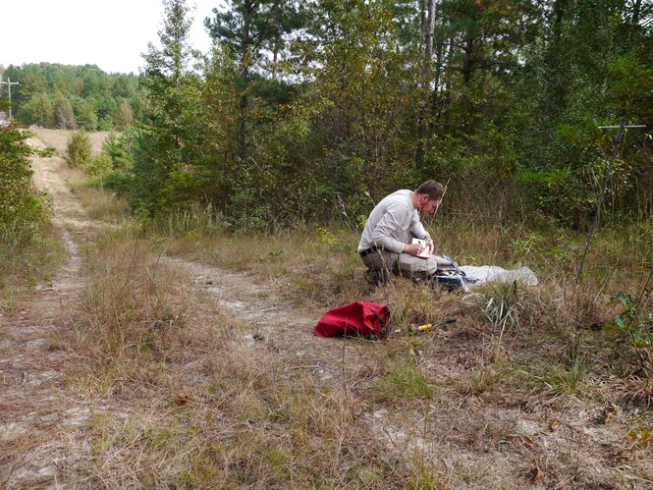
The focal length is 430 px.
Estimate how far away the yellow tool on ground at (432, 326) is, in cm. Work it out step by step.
Endpoints: (408, 330), (456, 321)
Physical size ~ 35.4 cm
Size in pixels = sqrt((456 - 408)**2 + (330 - 321)**2) = 49 px
Distance = focal length * physical size / size in pixels = 430 * 35.4 / 49 = 310.7 cm
